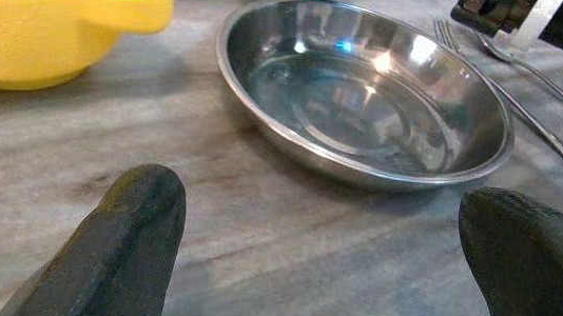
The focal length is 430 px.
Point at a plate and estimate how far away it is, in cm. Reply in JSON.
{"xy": [366, 91], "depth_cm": 26.2}
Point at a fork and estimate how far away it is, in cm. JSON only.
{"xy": [554, 139], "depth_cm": 29.0}
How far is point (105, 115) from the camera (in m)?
0.200
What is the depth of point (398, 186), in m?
0.187
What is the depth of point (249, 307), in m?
0.153
